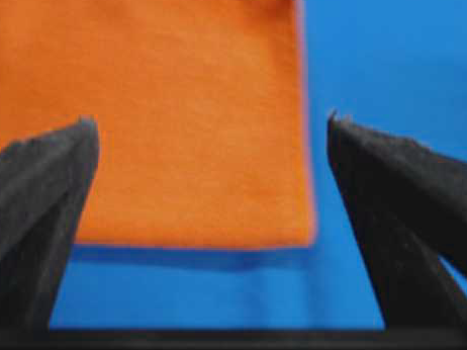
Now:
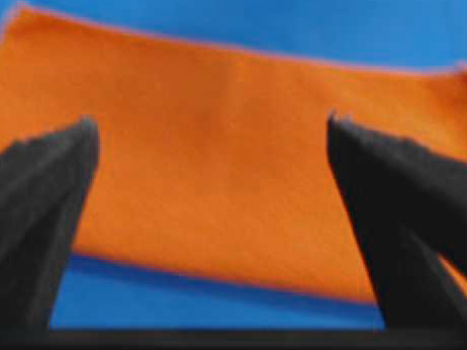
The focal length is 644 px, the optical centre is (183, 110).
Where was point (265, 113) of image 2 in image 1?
[53, 41]
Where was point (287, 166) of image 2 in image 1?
[77, 104]
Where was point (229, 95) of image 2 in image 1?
[12, 21]
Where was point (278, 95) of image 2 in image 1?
[69, 17]
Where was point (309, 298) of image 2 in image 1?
[101, 251]
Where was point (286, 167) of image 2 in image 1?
[76, 106]
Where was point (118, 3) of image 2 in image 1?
out of view
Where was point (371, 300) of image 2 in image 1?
[164, 248]
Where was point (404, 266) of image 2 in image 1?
on the gripper
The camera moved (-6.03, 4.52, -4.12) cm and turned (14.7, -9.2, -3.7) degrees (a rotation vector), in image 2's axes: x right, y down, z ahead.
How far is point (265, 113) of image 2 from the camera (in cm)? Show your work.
Match in image 1: (53, 41)
Lens distortion: small
Without the rotation = (53, 41) rotated by (-14.7, 9.2, 3.7) degrees = (158, 202)
Shift in x = 158 - 265 = -107 px
Pixels from centre = 158 - 183 = -25 px
Depth = (focal length * move right - pixels from centre * move ahead) / shift = (644 * (-6.03) - (-25) * (-4.12)) / (-107) = (-3883.32 - 103) / (-107) = -3986.32 / (-107) = 37.3 cm
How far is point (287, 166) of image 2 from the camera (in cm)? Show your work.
Match in image 1: (77, 104)
Lens distortion: small
Without the rotation = (77, 104) rotated by (-14.7, 9.2, 3.7) degrees = (175, 268)
Shift in x = 175 - 287 = -112 px
Pixels from centre = 175 - 183 = -8 px
Depth = (focal length * move right - pixels from centre * move ahead) / shift = (644 * (-6.03) - (-8) * (-4.12)) / (-112) = (-3883.32 - 32.96) / (-112) = -3916.28 / (-112) = 35.0 cm
